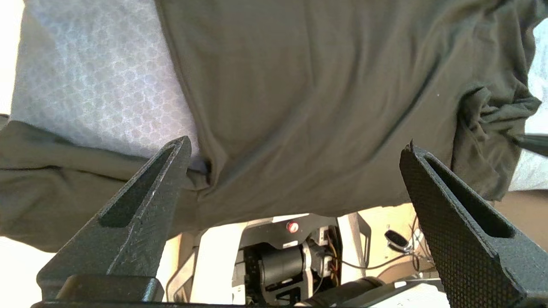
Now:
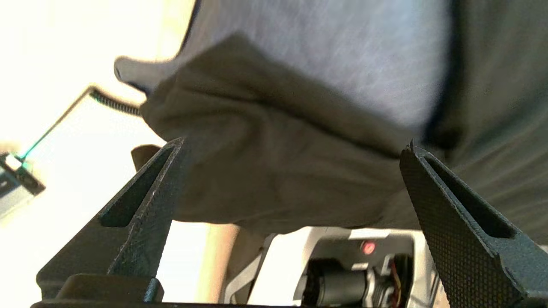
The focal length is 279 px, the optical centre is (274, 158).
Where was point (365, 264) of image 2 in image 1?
[294, 241]
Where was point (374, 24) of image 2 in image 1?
[123, 99]
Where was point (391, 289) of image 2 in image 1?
[329, 257]
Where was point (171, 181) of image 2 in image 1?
on the gripper
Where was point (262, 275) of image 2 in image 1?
[199, 271]
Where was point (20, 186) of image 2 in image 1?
out of view
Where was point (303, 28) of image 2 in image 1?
[71, 109]
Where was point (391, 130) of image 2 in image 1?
hidden
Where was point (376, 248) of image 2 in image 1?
[300, 226]
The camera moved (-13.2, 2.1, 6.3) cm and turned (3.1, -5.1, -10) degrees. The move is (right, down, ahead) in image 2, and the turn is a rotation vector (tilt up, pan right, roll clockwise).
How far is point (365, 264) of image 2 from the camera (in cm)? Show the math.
Match in image 1: (294, 241)
Lens distortion: small
Corrected for the turn = (294, 241) rotated by (-3.1, 5.1, 10) degrees = (303, 263)
Parallax in x = 303 - 365 = -62 px
Pixels from centre = 303 - 274 = 29 px
Depth = (focal length * move right - pixels from centre * move ahead) / parallax = (279 * (-13.2) - 29 * 6.3) / (-62) = (-3682.8 - 182.7) / (-62) = -3865.5 / (-62) = 62.3 cm
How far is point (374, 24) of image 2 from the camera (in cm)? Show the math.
Match in image 1: (123, 99)
Lens distortion: small
Corrected for the turn = (123, 99) rotated by (-3.1, 5.1, 10) degrees = (166, 95)
Parallax in x = 166 - 374 = -208 px
Pixels from centre = 166 - 274 = -108 px
Depth = (focal length * move right - pixels from centre * move ahead) / parallax = (279 * (-13.2) - (-108) * 6.3) / (-208) = (-3682.8 - (-680.4)) / (-208) = -3002.4 / (-208) = 14.4 cm
